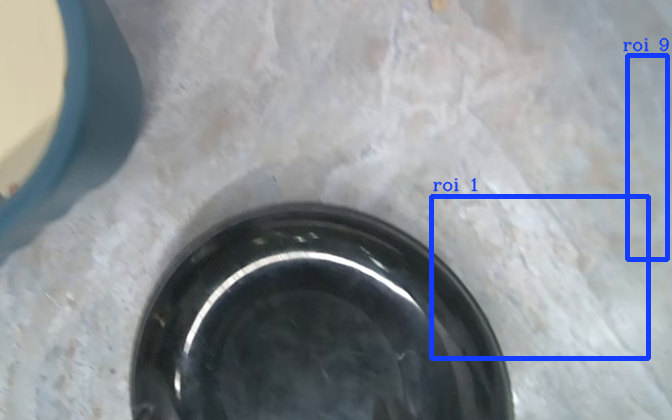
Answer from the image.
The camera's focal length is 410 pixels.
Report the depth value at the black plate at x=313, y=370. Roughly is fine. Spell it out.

Seven inches.

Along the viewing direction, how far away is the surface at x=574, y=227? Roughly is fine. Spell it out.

Seven inches.

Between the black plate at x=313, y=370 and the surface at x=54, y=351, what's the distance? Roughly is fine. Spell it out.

Five inches.

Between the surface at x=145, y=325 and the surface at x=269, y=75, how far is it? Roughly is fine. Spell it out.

Five inches.

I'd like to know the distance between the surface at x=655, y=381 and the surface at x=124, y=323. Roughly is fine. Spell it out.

Nine inches.

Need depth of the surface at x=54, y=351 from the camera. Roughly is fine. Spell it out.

Eight inches.

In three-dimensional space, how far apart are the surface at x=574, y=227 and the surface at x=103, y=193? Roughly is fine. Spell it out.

Eight inches.

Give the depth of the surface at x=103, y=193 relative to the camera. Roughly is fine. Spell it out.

Seven inches.

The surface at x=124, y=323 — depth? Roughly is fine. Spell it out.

Eight inches.

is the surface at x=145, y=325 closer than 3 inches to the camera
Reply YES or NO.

NO.

